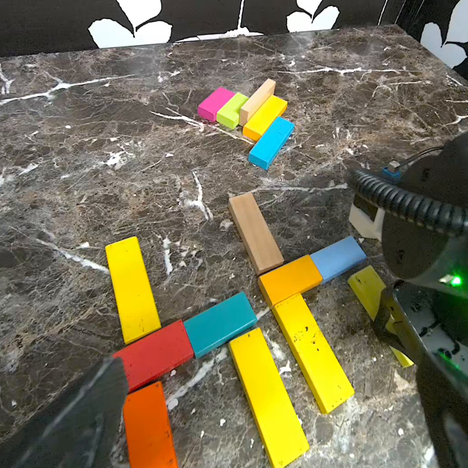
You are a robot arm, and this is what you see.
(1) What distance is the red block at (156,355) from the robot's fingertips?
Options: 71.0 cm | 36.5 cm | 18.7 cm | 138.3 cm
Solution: 18.7 cm
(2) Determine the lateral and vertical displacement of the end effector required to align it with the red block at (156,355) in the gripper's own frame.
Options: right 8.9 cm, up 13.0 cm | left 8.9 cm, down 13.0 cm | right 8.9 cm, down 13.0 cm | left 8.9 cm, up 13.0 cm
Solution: left 8.9 cm, down 13.0 cm
